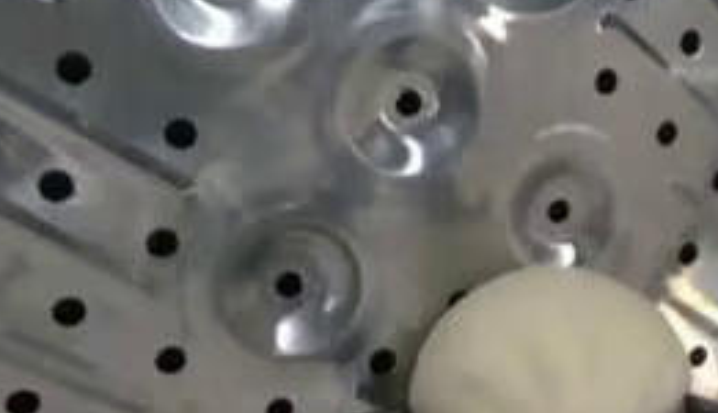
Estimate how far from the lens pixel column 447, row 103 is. Approx. 21.9 centimetres.
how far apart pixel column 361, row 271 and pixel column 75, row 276 Approx. 6.3 centimetres.
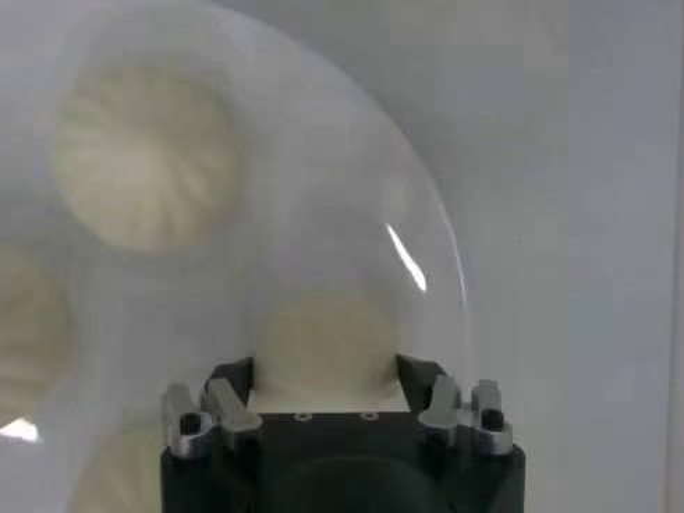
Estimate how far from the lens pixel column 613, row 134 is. Approx. 33.7 centimetres.
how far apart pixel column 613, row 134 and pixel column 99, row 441 Approx. 37.1 centimetres.
